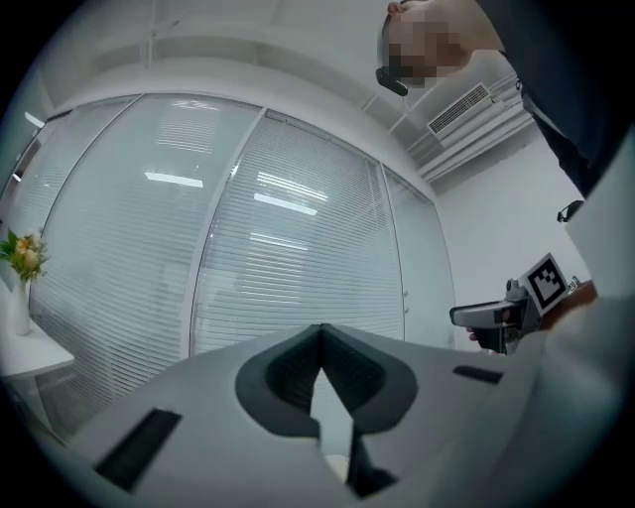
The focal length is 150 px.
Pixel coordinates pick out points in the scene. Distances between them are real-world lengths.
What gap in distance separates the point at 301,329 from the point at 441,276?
1.713 m

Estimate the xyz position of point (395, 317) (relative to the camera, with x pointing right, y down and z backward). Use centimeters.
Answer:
(45.7, 37.8, -79.0)

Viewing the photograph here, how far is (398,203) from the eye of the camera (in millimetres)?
1149

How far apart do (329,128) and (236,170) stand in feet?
2.954

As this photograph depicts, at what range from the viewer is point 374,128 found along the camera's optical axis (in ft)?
4.876

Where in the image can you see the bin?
(337, 466)

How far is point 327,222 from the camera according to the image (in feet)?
2.404

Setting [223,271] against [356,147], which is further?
[356,147]

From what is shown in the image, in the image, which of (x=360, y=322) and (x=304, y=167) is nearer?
(x=360, y=322)

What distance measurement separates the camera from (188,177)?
1.494 feet

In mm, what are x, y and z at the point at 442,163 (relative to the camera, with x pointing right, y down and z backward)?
(1691, -1247, -1509)

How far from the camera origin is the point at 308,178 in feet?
2.470

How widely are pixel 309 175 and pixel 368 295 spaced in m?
0.716

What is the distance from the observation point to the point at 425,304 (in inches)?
38.82

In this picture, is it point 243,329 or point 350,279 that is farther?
point 350,279

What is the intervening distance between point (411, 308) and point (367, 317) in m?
0.426

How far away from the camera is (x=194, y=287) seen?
0.403 metres

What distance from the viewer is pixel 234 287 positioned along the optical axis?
1.561 feet
